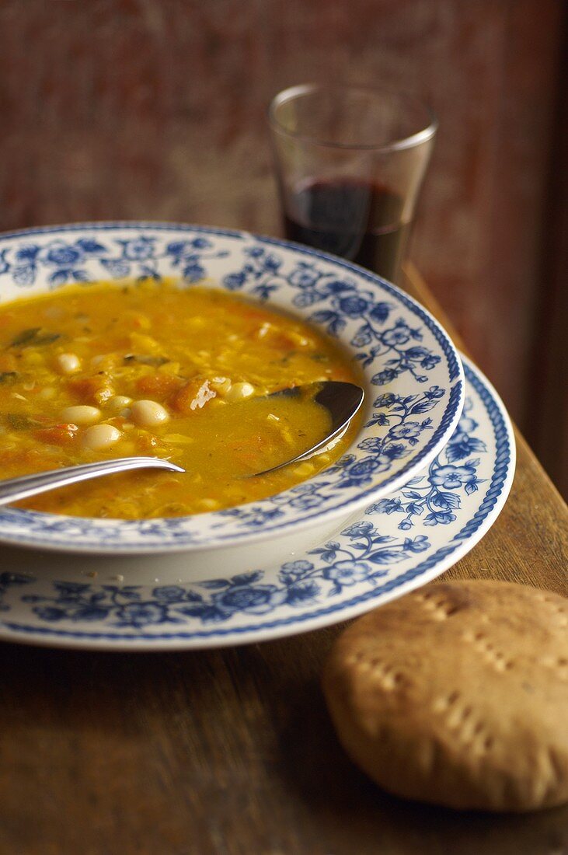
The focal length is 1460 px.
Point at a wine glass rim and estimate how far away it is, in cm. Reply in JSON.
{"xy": [351, 146], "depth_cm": 60.6}
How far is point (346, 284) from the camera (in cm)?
55.9
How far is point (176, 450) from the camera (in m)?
0.485
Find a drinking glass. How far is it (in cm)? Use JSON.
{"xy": [350, 169], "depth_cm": 61.9}
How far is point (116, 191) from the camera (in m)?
0.803
